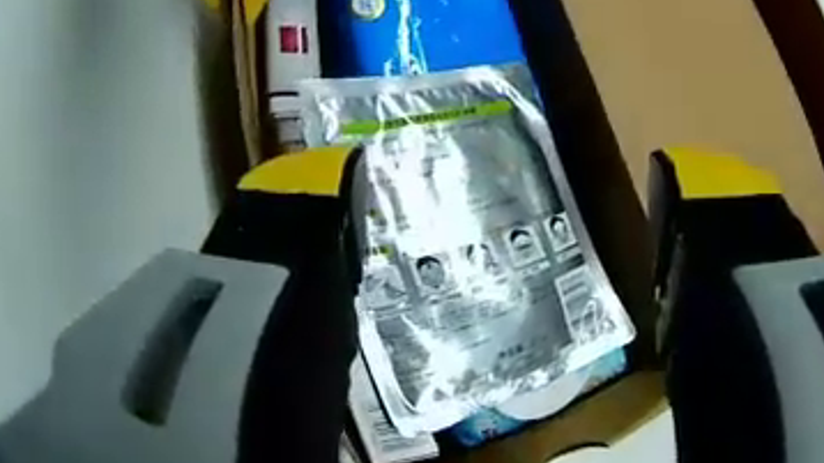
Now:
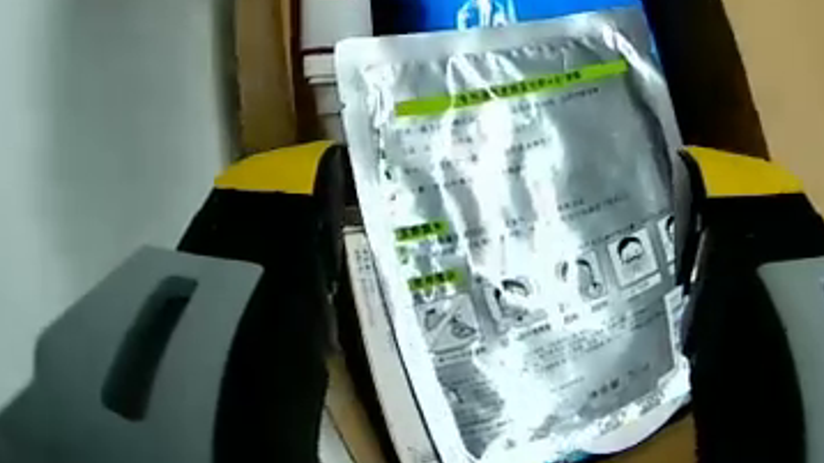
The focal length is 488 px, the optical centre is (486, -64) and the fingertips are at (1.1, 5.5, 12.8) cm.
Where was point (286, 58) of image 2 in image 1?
[254, 99]
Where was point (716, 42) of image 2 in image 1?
[581, 88]
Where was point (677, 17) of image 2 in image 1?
[552, 69]
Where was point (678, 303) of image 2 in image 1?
[568, 287]
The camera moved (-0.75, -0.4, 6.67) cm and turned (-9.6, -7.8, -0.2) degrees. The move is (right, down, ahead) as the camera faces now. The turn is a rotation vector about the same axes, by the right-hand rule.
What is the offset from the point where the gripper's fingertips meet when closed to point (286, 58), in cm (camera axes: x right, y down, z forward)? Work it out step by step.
In image 1: (254, 99)
Lens distortion: too large to triangulate
Depth by eye ~ 16.8 cm
Right of the camera ~ -7.5 cm
Down from the camera ~ 4.6 cm
Offset = (right, down, depth) - fingertips = (-7.5, 4.6, 16.8) - (1.1, 5.5, 12.8) = (-8.6, -0.9, 4.0) cm
If I closed now, would that point be between the fingertips? no
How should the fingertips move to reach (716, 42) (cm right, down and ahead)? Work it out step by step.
In image 1: (581, 88)
Lens distortion: too large to triangulate
Depth by eye ~ 16.4 cm
Right of the camera ~ 8.6 cm
Down from the camera ~ 4.0 cm
Offset = (right, down, depth) - fingertips = (8.6, 4.0, 16.4) - (1.1, 5.5, 12.8) = (7.5, -1.5, 3.6) cm
If I closed now, would that point be between the fingertips? no
